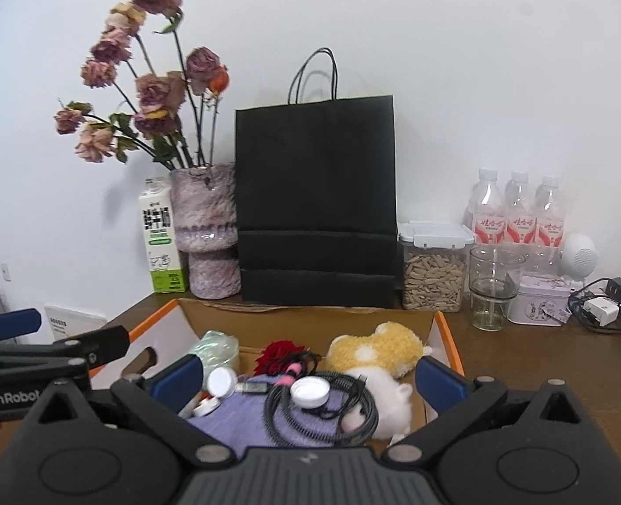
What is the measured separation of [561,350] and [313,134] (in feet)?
1.568

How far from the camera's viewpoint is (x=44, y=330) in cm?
101.7

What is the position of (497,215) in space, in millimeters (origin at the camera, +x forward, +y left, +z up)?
(475, -309, 66)

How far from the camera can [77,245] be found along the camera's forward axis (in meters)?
0.816

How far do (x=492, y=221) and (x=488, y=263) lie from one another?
77mm

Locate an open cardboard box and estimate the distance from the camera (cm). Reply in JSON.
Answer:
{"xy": [305, 317], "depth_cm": 37.4}

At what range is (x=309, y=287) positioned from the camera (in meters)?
0.520

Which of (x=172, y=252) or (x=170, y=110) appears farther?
(x=172, y=252)

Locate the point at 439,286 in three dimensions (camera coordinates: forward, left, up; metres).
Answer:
(0.474, -0.200, -0.049)

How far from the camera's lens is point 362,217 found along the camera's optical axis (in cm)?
47.0

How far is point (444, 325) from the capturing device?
0.304 meters

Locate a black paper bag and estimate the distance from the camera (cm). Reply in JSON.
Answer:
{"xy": [316, 201], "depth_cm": 48.6}

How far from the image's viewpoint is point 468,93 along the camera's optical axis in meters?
0.476

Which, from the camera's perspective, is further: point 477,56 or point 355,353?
point 477,56

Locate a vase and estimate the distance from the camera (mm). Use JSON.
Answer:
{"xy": [206, 227], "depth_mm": 536}

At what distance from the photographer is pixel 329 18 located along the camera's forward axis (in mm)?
495

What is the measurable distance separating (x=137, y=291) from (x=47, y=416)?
83.9 cm

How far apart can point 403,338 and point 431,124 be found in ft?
1.269

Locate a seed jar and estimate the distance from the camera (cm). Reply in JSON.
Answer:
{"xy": [435, 267], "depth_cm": 46.6}

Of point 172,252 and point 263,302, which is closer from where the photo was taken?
point 263,302

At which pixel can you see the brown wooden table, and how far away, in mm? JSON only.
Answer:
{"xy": [529, 359], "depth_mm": 337}

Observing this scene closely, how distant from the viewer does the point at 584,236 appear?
1.441 feet
